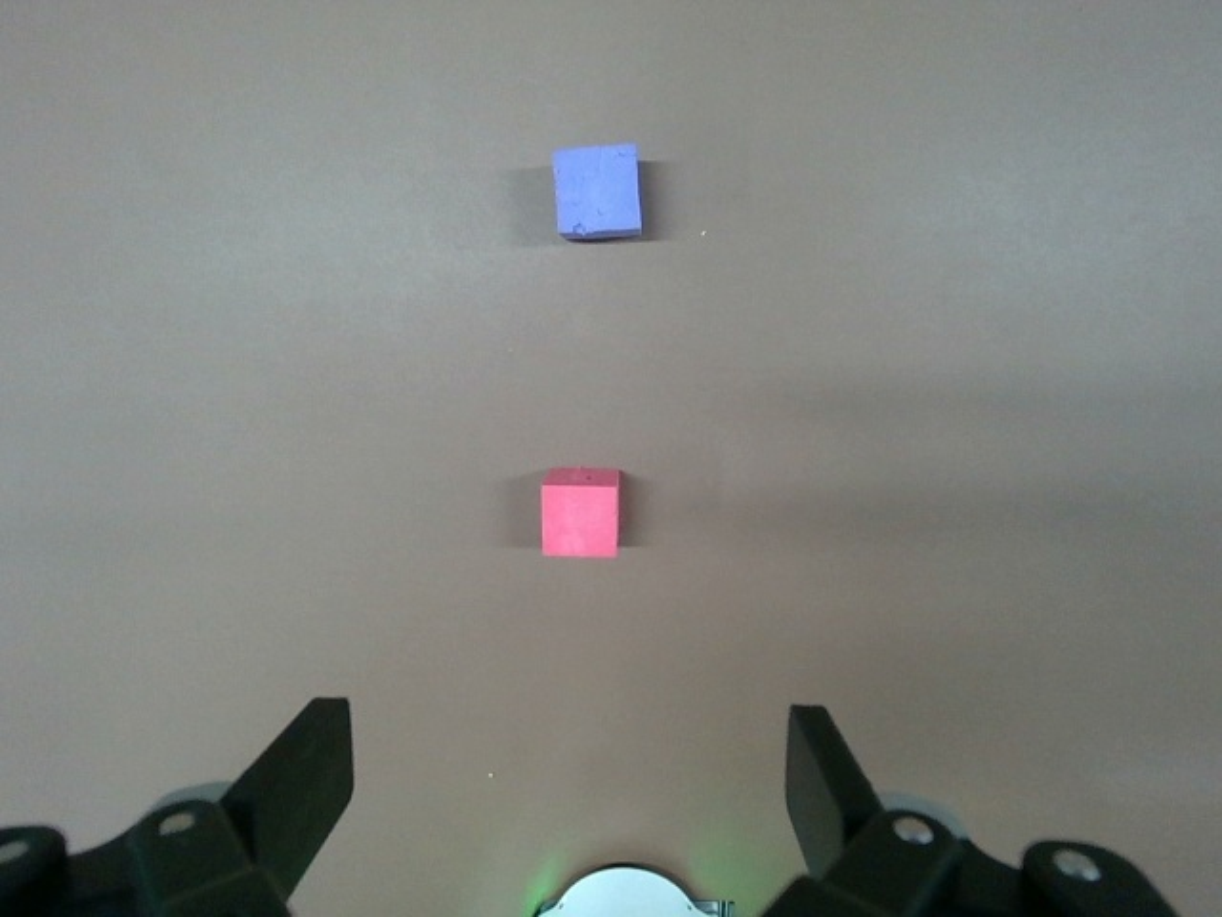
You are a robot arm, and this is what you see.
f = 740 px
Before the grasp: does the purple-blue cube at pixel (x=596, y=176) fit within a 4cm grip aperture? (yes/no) no
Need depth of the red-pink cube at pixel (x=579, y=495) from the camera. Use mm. ~583mm
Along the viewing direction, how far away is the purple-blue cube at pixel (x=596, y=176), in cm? ~53.8cm
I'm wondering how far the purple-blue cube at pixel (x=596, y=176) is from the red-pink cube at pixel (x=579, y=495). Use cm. ~23.9cm
